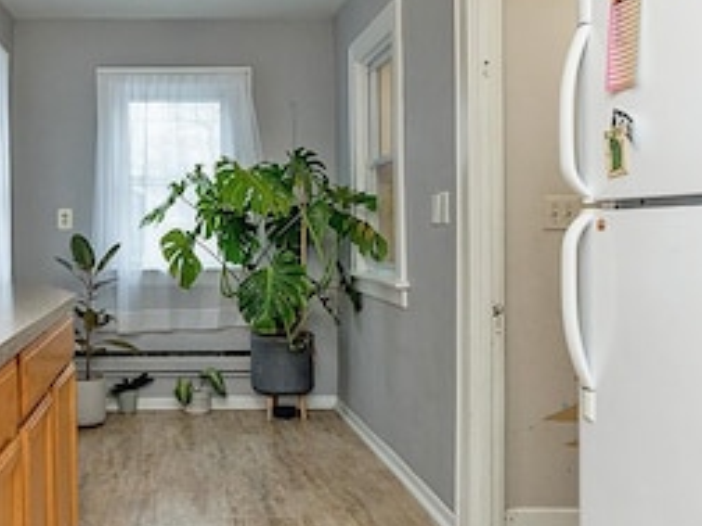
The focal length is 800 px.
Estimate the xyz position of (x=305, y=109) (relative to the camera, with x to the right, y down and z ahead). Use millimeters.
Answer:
(-311, -952, 5040)

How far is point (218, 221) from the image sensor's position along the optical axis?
432cm

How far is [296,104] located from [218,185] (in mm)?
1057

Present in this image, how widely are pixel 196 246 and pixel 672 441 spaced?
350 centimetres

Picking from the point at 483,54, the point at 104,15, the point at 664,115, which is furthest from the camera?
the point at 104,15

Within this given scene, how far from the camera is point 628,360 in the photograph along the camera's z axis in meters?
1.59

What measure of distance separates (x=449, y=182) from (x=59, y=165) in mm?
2626

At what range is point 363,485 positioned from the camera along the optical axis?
3.56 metres

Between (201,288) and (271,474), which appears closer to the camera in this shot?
(271,474)

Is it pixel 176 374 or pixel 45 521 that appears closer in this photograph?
pixel 45 521

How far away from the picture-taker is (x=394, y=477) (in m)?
3.70

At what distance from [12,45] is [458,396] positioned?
3.32 meters

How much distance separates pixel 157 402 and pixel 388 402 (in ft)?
5.17

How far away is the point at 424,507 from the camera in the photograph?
329 cm

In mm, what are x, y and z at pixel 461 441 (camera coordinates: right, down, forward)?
(341, 605, 2929)

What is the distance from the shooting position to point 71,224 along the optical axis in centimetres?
466

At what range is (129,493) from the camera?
10.5 feet

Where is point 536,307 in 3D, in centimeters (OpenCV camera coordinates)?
(60, 15, 302)

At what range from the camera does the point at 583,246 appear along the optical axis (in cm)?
178

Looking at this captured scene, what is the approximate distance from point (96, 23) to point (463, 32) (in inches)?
105

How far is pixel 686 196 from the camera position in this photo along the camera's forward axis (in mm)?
1422

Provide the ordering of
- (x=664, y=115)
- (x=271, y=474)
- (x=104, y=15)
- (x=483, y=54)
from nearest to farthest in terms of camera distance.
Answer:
(x=664, y=115), (x=483, y=54), (x=271, y=474), (x=104, y=15)
